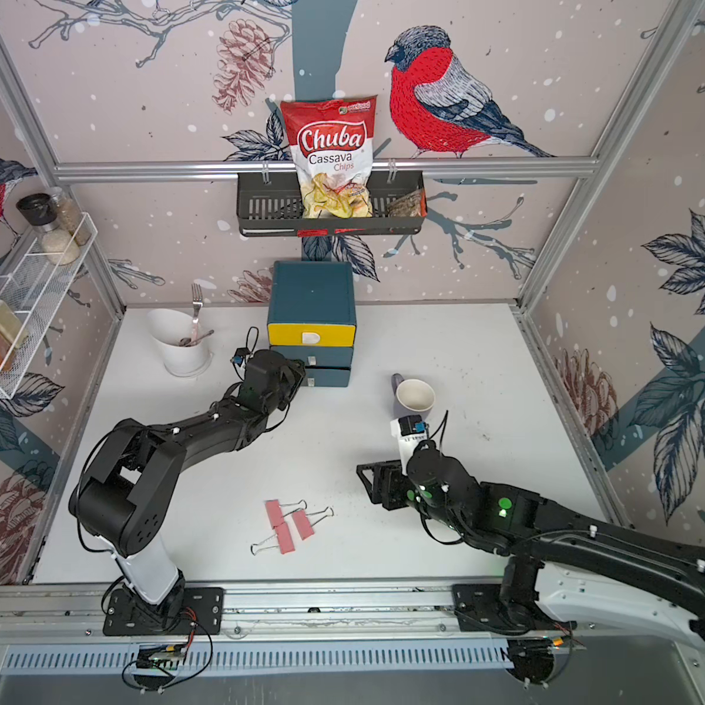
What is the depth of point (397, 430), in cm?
70.2
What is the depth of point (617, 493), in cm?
92.3
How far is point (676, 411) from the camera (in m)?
0.780
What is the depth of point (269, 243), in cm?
114.4
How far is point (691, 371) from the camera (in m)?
0.749
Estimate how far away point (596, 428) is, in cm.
98.9
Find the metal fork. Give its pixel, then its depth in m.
(197, 292), 1.043 m
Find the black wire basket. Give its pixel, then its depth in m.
(403, 211), 0.908 m
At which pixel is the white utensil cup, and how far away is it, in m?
(191, 356), 1.001 m
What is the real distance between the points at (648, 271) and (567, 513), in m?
0.554
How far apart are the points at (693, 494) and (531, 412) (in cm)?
30.9
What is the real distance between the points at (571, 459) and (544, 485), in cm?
10.4
